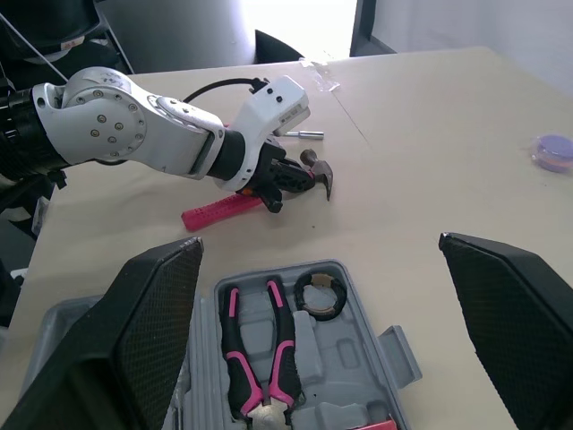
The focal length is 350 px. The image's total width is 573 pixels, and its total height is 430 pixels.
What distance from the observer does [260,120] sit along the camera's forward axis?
0.304 meters

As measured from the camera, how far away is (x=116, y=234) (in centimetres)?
35.0

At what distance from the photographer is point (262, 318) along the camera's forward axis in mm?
278

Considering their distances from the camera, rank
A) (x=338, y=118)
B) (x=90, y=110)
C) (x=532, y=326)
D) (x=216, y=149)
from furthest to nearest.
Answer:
(x=338, y=118), (x=216, y=149), (x=90, y=110), (x=532, y=326)

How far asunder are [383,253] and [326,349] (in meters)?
0.117

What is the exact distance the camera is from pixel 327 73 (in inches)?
24.48

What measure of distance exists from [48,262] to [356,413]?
0.299 metres

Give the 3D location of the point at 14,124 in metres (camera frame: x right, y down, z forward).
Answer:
(-0.183, -0.061, 0.232)

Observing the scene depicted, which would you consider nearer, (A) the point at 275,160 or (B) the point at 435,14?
(A) the point at 275,160

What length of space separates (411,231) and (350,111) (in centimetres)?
24.7

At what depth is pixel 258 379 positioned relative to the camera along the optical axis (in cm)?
24.3

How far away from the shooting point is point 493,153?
1.502 feet

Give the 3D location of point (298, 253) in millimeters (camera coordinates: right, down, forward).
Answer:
(10, 37, 333)

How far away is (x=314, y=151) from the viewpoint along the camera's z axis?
453mm

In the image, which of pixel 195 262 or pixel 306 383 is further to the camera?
pixel 306 383

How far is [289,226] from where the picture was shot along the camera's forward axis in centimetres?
36.0

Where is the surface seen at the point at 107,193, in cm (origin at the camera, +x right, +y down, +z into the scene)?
(-20.4, -2.5, 39.3)

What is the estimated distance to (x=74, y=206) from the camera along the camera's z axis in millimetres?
378

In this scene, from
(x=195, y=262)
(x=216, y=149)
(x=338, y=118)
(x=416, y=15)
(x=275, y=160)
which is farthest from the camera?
(x=416, y=15)

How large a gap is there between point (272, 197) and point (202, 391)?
0.180 m

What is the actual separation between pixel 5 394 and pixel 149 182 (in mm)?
235

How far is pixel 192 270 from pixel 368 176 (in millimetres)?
355
